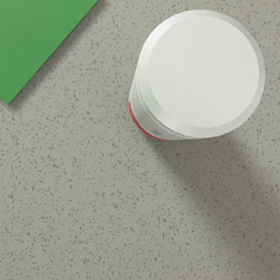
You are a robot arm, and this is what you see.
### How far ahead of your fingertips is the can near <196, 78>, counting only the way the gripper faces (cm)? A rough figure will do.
About 8 cm

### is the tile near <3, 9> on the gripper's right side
Nope

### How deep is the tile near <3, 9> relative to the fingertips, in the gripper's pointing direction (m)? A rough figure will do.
About 0.21 m

